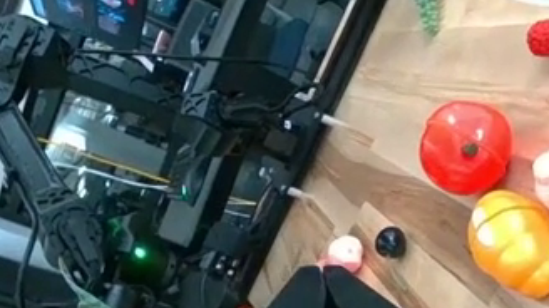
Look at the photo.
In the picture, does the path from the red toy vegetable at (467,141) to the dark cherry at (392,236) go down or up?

Down.

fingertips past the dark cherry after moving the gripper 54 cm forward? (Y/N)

Y.

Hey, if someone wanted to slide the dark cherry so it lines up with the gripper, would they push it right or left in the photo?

Left.

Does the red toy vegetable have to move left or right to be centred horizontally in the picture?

Left.

